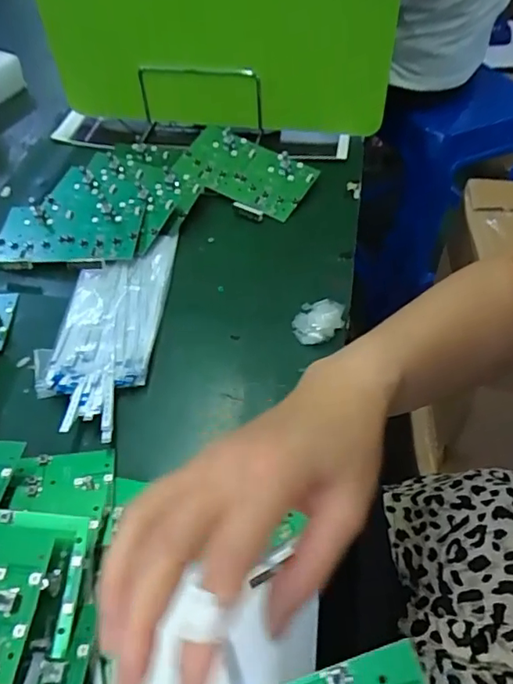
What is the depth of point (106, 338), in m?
0.478
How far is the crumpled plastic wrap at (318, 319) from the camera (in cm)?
47.3
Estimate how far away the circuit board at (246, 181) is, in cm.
61.7
